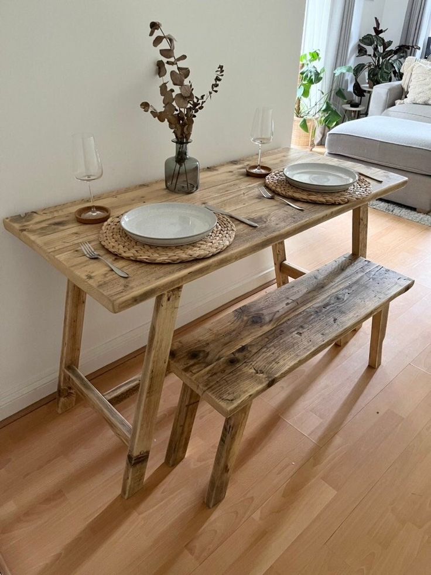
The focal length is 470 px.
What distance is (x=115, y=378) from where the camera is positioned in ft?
6.10

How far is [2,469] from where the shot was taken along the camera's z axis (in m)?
1.49

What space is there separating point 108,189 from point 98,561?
44.4 inches

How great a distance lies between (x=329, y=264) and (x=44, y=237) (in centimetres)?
114

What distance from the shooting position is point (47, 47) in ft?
4.22

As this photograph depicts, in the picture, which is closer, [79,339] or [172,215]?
[172,215]

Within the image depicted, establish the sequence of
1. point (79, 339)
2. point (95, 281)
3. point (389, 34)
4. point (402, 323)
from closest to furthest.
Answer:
point (95, 281) → point (79, 339) → point (402, 323) → point (389, 34)

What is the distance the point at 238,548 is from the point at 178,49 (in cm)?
157

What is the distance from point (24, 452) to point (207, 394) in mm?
728

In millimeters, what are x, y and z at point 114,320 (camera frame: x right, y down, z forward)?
(-399, 129, 1851)

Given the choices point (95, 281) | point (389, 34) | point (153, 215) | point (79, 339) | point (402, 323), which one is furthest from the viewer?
point (389, 34)

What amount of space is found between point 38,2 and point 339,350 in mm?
1668

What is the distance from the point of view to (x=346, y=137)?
11.9ft

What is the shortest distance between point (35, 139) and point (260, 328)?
0.89m

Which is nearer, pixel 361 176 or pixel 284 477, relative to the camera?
pixel 284 477

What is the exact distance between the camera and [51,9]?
4.11ft

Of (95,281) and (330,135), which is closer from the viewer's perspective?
(95,281)

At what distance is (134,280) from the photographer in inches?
43.1

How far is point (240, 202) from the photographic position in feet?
5.02

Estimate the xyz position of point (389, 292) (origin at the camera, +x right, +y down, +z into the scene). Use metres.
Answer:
(0.63, 0.02, 1.69)

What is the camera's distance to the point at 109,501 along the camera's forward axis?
1.41m

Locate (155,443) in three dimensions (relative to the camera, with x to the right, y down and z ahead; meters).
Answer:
(-0.21, 0.54, 1.61)

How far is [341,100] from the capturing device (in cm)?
509
